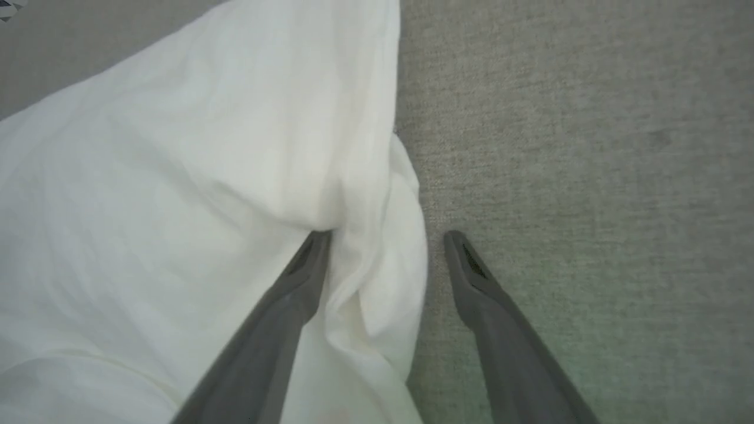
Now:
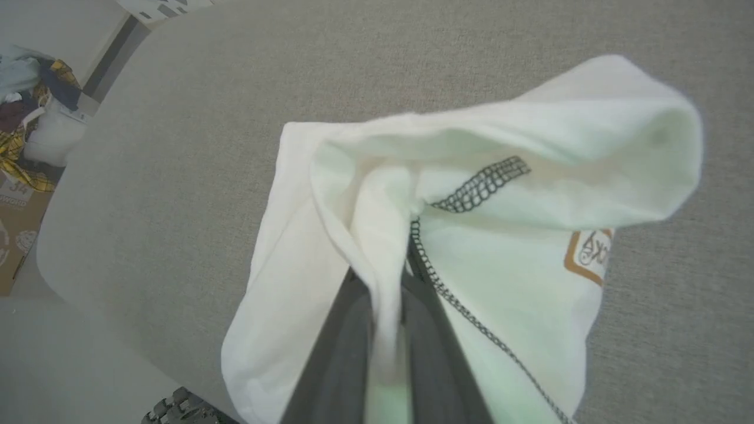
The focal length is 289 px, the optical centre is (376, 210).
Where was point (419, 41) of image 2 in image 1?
out of view
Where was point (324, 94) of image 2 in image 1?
[71, 35]
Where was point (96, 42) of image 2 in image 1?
out of view
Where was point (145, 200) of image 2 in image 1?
out of view
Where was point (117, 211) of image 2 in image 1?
out of view
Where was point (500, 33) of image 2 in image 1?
out of view
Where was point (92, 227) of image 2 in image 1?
out of view
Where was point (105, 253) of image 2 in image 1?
out of view
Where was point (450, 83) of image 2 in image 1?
out of view
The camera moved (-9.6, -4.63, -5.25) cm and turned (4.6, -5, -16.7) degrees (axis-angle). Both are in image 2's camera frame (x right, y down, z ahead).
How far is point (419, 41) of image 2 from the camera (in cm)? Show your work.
Match in image 1: out of view, so can't triangulate
Estimated depth ≈ 23.3 cm
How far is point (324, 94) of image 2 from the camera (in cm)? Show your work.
Match in image 1: (71, 35)
Lens distortion: too large to triangulate
Estimated depth ≈ 24.8 cm
